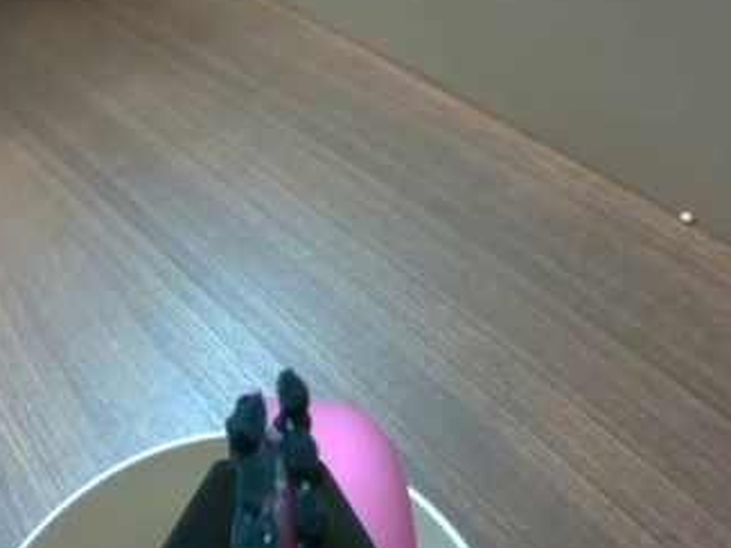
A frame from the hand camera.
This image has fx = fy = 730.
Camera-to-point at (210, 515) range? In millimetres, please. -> It's roughly 75 mm from the lens.
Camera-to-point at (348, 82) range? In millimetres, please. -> It's roughly 565 mm from the lens.
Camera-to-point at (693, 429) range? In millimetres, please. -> It's roughly 359 mm from the lens.
